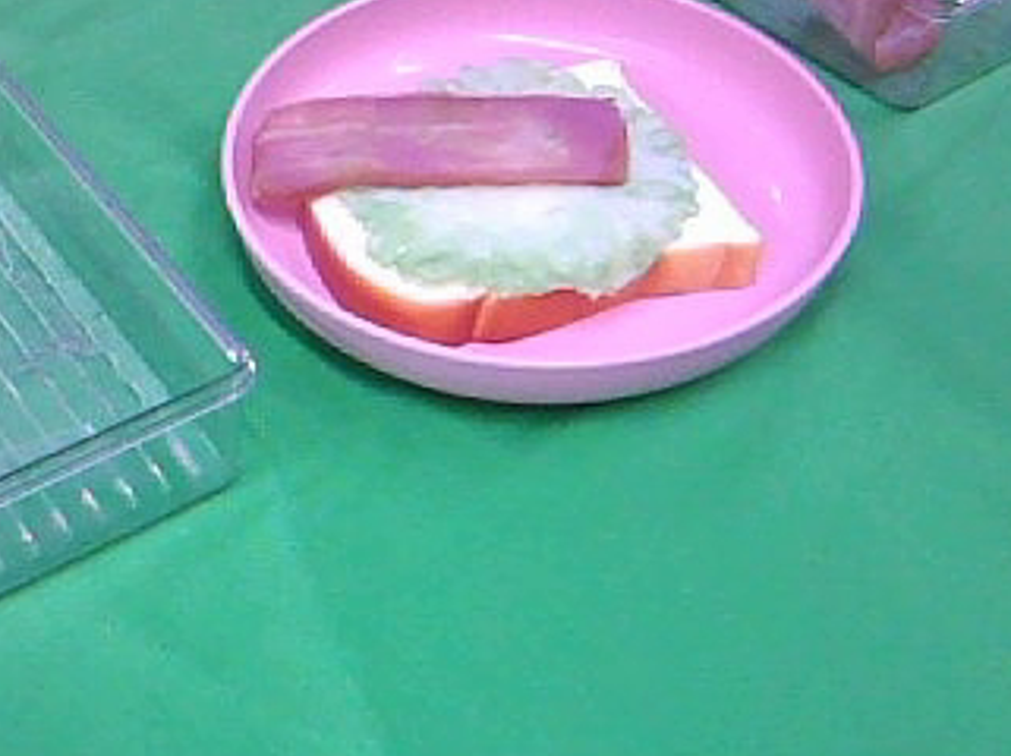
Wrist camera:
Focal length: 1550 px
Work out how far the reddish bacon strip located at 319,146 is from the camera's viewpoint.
52.9 centimetres.
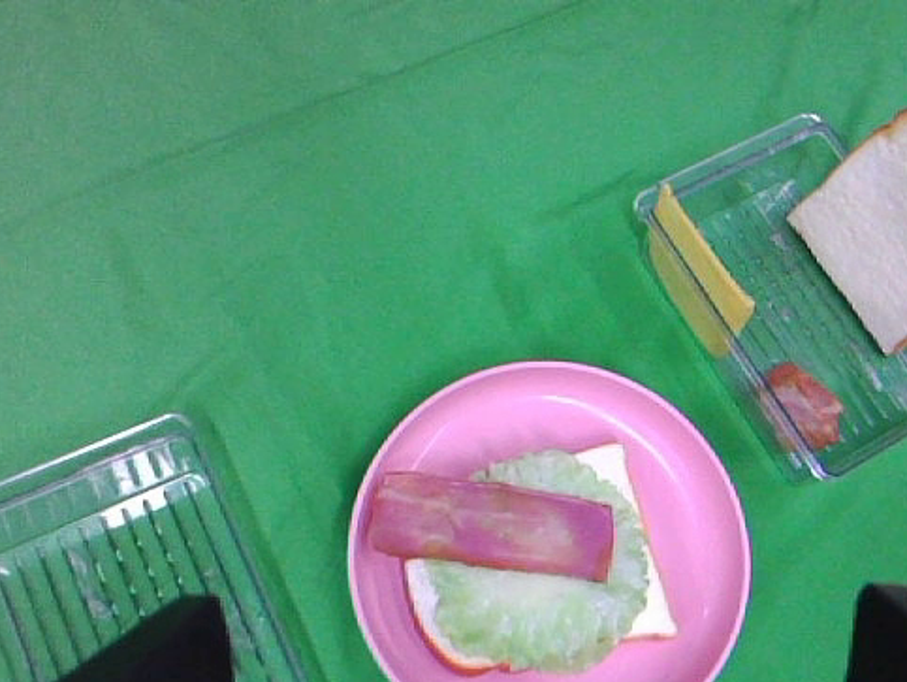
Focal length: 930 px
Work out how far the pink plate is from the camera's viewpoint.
51.5 centimetres.
